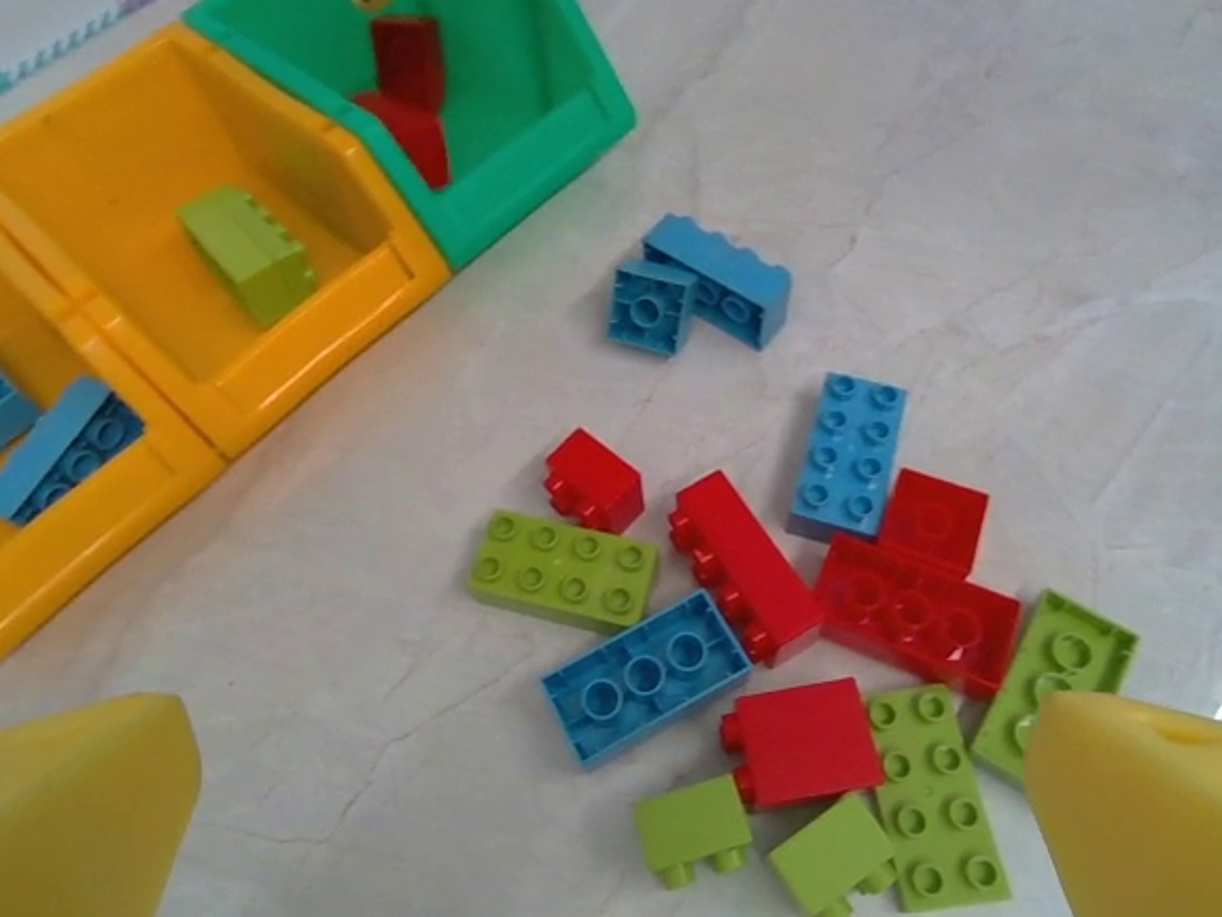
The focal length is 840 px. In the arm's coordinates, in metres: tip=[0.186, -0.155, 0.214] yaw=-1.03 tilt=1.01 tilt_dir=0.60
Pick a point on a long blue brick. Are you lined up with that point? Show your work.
Long blue brick: pixel (858, 421)
Going straight down, the gripper lands at: (660, 857)
Offset right in the picture ≈ 0.080 m
Offset up in the picture ≈ 0.147 m
Picture right, in the arm's axes = (cos(yaw), sin(yaw)) = (cos(-1.03), sin(-1.03)) = (0.515, -0.857)
Picture up, in the arm's axes = (-sin(yaw), cos(yaw)) = (0.857, 0.515)
Move = offset right × picture right + offset up × picture up = 0.080 × (0.515, -0.857) + 0.147 × (0.857, 0.515) = (0.167, 0.007) m
New position = tip + move = (0.186, -0.155) + (0.167, 0.007) = (0.353, -0.148) m
Length of the move = √(0.167² + 0.007²) = 0.167 m
Lined up (within 0.02 m)? 0.167 ≥ 0.02, so no
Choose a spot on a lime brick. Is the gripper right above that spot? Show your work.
Lime brick: pixel (537, 567)
Going straight down, the gripper lands at: (660, 857)
Offset right in the picture ≈ -0.041 m
Offset up in the picture ≈ 0.093 m
Picture right, in the arm's axes = (cos(yaw), sin(yaw)) = (cos(-1.03), sin(-1.03)) = (0.515, -0.857)
Picture up, in the arm's axes = (-sin(yaw), cos(yaw)) = (0.857, 0.515)
Move = offset right × picture right + offset up × picture up = -0.041 × (0.515, -0.857) + 0.093 × (0.857, 0.515) = (0.059, 0.083) m
New position = tip + move = (0.186, -0.155) + (0.059, 0.083) = (0.245, -0.072) m
Length of the move = √(0.059² + 0.083²) = 0.102 m
Lined up (within 0.02 m)? 0.102 ≥ 0.02, so no
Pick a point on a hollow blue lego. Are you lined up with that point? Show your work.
Hollow blue lego: pixel (679, 659)
Going straight down, the gripper lands at: (660, 857)
Offset right in the picture ≈ 0.008 m
Offset up in the picture ≈ 0.060 m
Picture right, in the arm's axes = (cos(yaw), sin(yaw)) = (cos(-1.03), sin(-1.03)) = (0.515, -0.857)
Picture up, in the arm's axes = (-sin(yaw), cos(yaw)) = (0.857, 0.515)
Move = offset right × picture right + offset up × picture up = 0.008 × (0.515, -0.857) + 0.060 × (0.857, 0.515) = (0.056, 0.024) m
New position = tip + move = (0.186, -0.155) + (0.056, 0.024) = (0.242, -0.131) m
Length of the move = √(0.056² + 0.024²) = 0.061 m
Lined up (within 0.02 m)? 0.061 ≥ 0.02, so no
